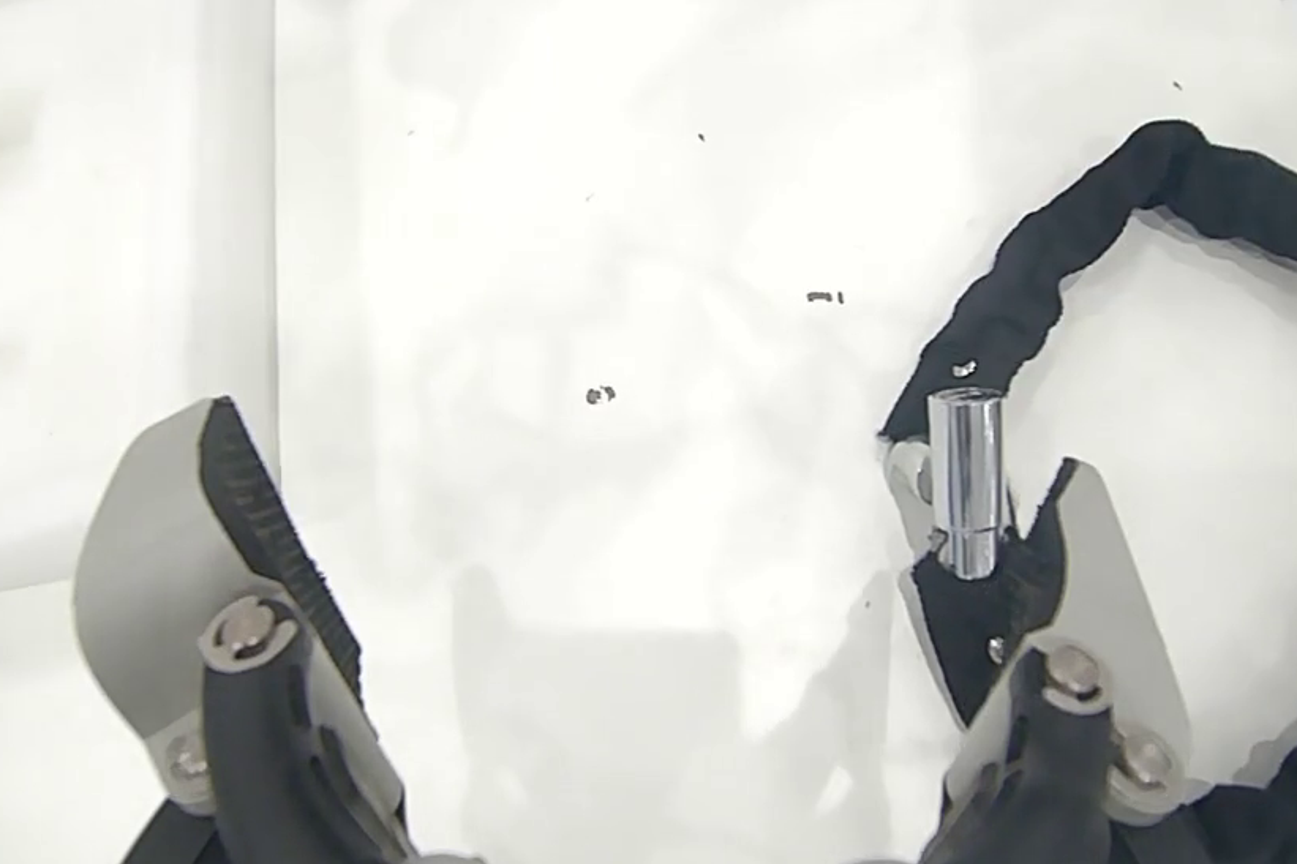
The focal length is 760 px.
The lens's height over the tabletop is 22.8cm.
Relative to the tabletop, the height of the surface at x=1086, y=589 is 12.8cm.
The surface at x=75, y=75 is 3.1cm above the tabletop.
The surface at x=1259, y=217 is 2.0cm above the tabletop.
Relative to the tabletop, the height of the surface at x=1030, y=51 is 0.0cm.
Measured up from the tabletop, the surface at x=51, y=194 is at 3.1cm.
